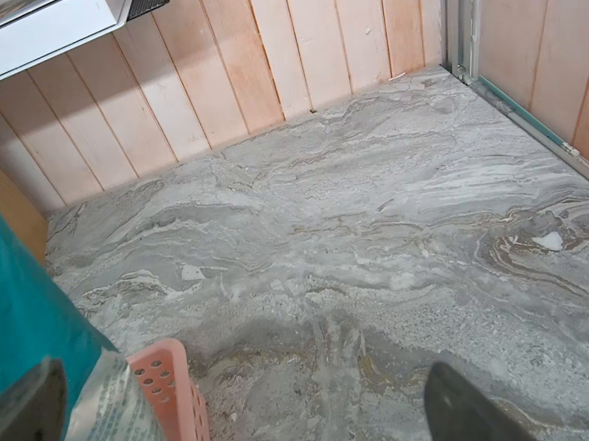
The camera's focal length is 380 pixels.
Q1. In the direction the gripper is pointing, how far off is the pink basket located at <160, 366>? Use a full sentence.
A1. The approach depth from the fingertips to the pink basket located at <160, 366> is about 15.3 centimeters.

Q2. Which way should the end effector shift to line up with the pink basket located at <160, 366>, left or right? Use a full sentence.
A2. The side of the gripper that the pink basket located at <160, 366> is on is the left.

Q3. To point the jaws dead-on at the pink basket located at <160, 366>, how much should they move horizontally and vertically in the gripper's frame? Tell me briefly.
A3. Shift 7.1 centimeters left and 19.6 centimeters down.

